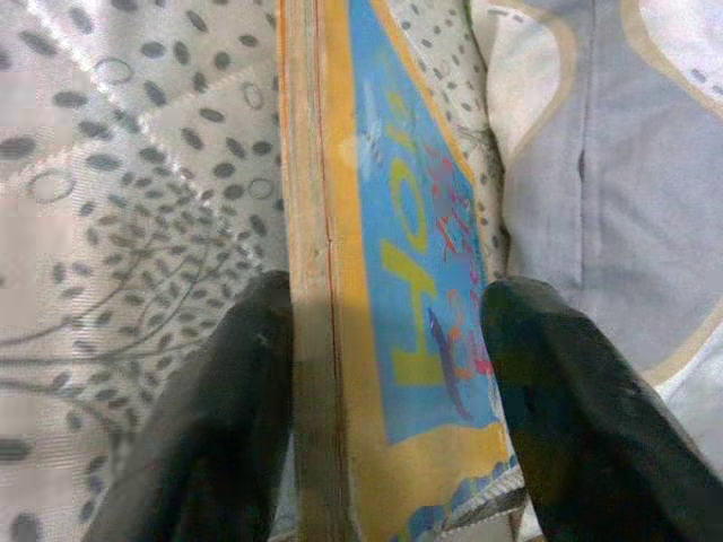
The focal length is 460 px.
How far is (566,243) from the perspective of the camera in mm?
245

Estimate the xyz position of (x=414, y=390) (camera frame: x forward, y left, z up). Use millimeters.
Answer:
(115, -12, -30)

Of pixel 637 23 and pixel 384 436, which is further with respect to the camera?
pixel 637 23

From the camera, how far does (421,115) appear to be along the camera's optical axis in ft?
0.634

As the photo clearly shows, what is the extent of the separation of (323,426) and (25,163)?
9.2 cm

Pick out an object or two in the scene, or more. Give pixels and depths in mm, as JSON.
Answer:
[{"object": "book", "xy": [395, 259], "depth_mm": 127}]

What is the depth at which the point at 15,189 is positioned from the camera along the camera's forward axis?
4.06 inches

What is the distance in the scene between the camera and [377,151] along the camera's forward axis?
133 millimetres

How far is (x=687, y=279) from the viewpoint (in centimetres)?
21.0

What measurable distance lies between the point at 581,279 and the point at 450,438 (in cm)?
14.3

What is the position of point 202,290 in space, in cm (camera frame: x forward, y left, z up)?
(12.5, 4.5, -0.5)

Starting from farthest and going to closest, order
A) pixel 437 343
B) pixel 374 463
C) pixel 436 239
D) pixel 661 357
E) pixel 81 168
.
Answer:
1. pixel 661 357
2. pixel 436 239
3. pixel 437 343
4. pixel 81 168
5. pixel 374 463

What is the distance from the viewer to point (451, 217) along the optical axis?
208 mm

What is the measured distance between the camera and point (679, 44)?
22.4 cm

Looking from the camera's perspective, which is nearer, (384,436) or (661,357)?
(384,436)

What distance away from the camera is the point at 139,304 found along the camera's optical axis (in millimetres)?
114

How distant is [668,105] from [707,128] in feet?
0.068

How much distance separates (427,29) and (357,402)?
0.764ft
